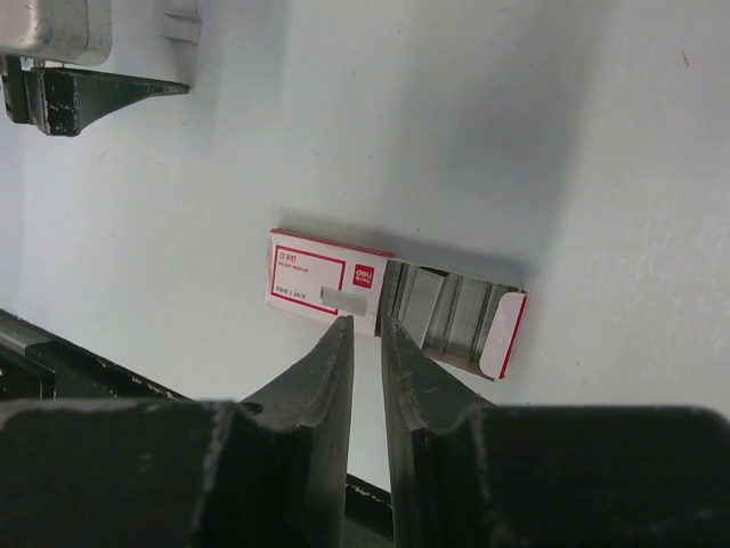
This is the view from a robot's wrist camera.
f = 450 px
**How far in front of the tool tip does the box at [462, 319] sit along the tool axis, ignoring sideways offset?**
2.5 cm

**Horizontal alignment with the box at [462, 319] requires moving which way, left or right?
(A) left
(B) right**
B

